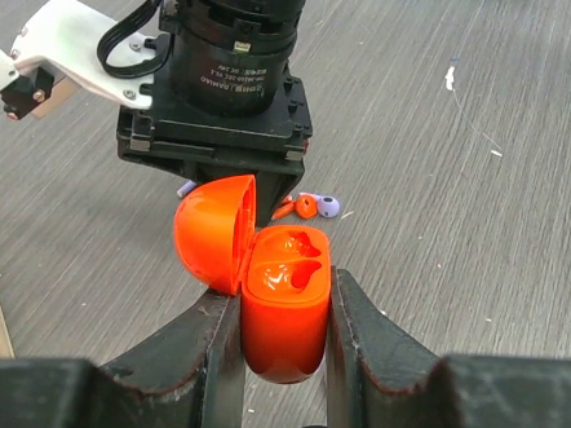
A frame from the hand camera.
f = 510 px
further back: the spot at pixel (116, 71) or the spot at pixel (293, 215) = The spot at pixel (293, 215)
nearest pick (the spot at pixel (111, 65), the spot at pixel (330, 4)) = The spot at pixel (111, 65)
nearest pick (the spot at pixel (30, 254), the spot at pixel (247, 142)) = The spot at pixel (247, 142)
